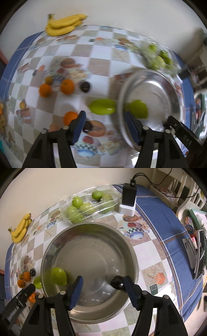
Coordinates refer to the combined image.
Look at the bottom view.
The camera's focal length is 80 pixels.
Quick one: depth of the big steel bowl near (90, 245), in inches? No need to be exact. 8
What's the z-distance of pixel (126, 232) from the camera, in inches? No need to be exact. 8
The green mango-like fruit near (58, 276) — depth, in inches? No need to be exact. 6
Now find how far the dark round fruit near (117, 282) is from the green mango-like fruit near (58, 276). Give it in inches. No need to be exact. 5
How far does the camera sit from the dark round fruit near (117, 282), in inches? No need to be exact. 6
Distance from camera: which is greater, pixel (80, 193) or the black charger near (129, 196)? pixel (80, 193)
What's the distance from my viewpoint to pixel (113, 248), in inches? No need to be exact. 7
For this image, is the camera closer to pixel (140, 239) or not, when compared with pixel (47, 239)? Yep.
